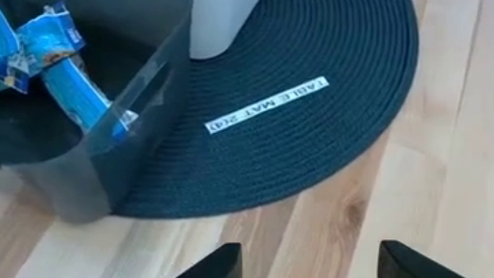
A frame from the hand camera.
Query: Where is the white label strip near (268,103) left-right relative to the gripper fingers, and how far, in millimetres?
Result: Left by 14 mm
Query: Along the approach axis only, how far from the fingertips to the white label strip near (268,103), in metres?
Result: 0.221 m
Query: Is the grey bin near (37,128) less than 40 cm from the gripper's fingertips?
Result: Yes
